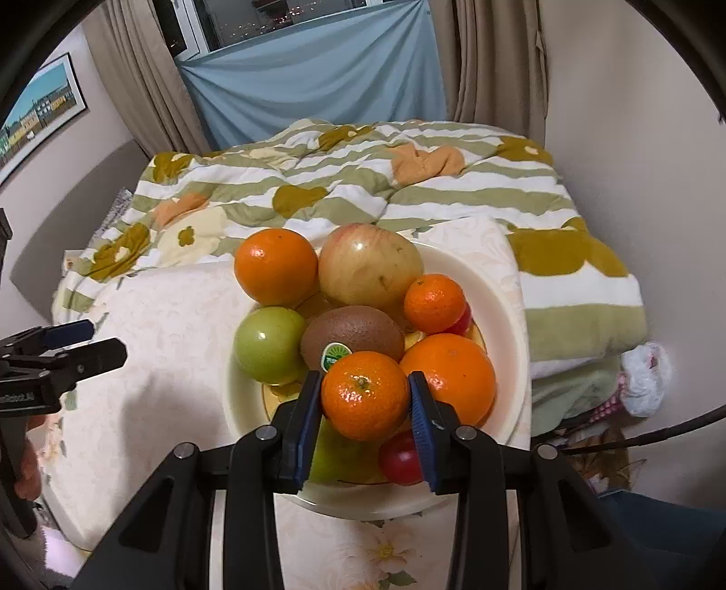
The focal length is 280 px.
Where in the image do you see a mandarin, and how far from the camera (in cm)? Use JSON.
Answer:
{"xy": [365, 395], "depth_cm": 10.0}

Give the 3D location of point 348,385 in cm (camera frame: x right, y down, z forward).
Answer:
(-0.6, 2.8, 10.2)

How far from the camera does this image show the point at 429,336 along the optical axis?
0.503ft

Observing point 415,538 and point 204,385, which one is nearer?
point 415,538

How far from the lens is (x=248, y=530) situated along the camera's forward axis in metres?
0.041

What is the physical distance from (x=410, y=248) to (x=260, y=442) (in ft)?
0.454

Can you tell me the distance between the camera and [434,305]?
14.9 centimetres

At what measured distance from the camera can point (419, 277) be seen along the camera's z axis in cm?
17.1

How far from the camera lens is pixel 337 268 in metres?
0.163

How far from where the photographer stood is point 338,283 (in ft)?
0.537

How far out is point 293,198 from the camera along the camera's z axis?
0.634 metres

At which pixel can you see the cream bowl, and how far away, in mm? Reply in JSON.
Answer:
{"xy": [508, 318], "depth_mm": 160}

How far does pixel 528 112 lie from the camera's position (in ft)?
2.717

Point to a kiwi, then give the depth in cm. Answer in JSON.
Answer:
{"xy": [352, 336], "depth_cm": 14.4}

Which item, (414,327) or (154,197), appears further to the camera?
(154,197)

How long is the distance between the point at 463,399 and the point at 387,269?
3.26 inches

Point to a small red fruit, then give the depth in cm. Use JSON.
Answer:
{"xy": [402, 459], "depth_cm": 12.8}

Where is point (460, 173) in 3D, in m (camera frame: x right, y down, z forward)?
(0.260, -0.368, 0.654)

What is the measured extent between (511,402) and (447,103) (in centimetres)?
132.4

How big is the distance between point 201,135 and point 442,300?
1.644 metres

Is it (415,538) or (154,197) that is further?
(154,197)
